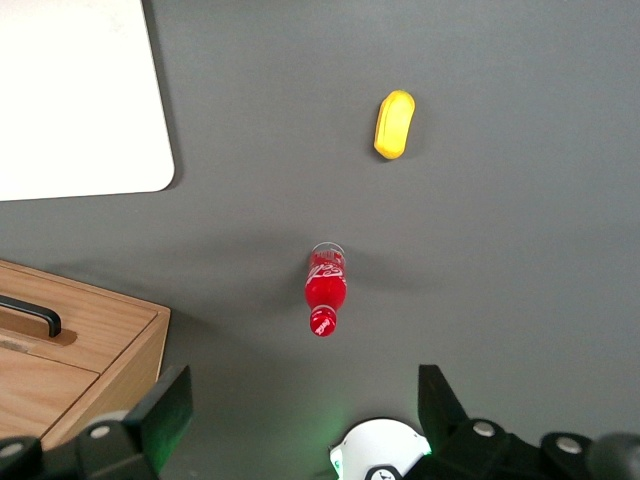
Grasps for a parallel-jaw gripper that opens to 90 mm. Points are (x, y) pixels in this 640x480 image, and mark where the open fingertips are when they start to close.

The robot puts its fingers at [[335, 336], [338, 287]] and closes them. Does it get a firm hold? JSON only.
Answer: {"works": true}

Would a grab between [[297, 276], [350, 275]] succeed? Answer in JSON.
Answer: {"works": false, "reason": "misses"}

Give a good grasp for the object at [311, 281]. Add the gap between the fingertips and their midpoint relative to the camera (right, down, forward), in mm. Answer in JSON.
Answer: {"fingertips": [[301, 304], [346, 305]], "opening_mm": 49, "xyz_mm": [-1, 72, 429]}

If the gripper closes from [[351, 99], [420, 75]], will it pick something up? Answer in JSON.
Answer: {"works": false, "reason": "slips"}

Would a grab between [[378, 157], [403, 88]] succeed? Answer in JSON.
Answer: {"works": true}

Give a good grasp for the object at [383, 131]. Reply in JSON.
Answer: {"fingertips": [[369, 119], [412, 129]]}

